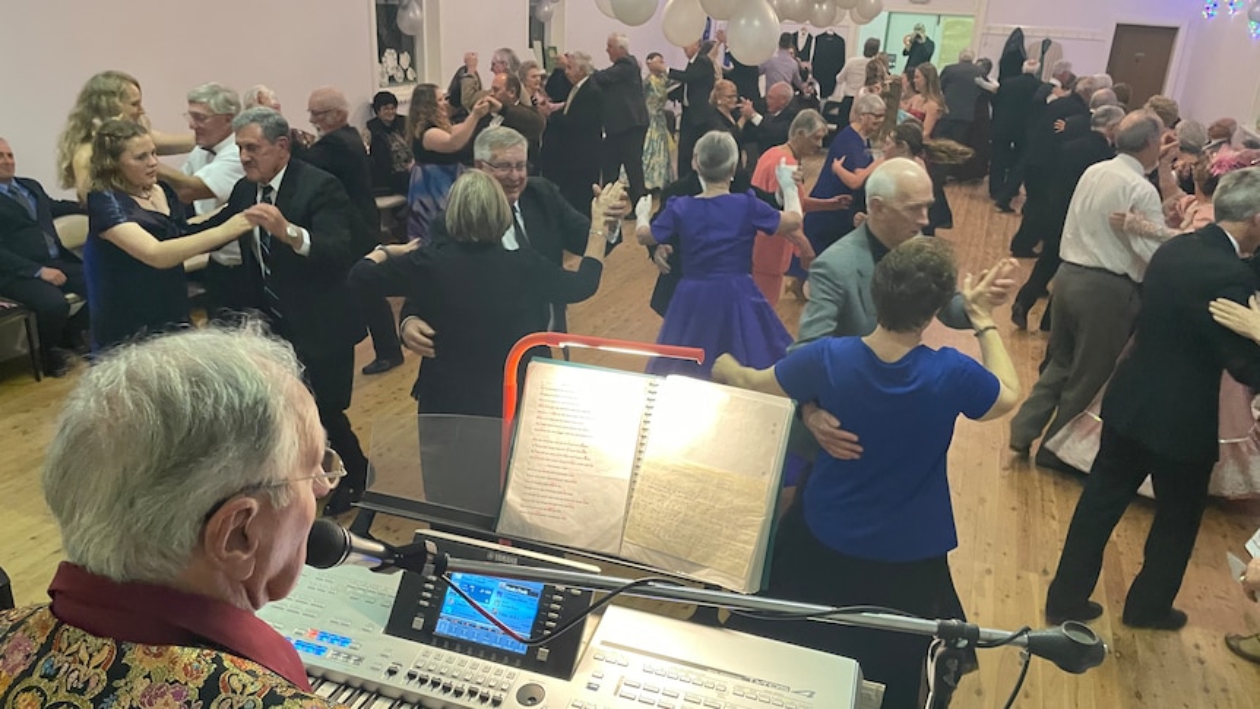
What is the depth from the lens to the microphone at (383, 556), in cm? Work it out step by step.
Edges: (306, 545), (447, 555)
True size across the line of sight ≈ 19.6 cm
Apparent size = sqrt((447 - 306)^2 + (555 - 545)^2) = 141 px
Focal length ≈ 890 px
Depth = focal length * true size / apparent size = 890 * 19.6 / 141 = 123.7 cm
